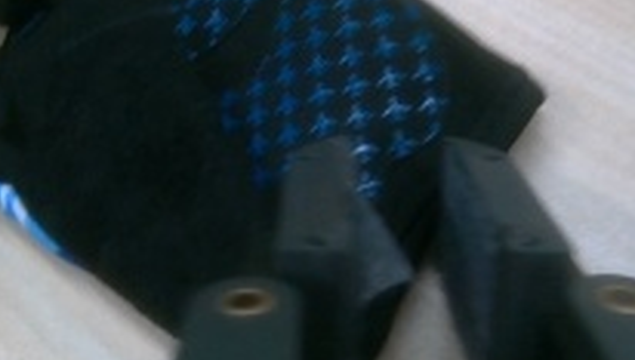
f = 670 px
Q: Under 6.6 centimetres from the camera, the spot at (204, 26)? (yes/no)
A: no
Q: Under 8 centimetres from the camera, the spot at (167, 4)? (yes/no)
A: no
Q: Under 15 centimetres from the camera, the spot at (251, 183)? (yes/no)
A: yes
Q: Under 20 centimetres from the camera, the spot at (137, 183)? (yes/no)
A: yes
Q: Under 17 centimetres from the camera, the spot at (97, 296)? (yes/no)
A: yes
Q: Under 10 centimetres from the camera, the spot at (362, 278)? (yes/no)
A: yes
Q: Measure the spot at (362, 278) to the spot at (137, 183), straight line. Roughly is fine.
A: around 5 centimetres
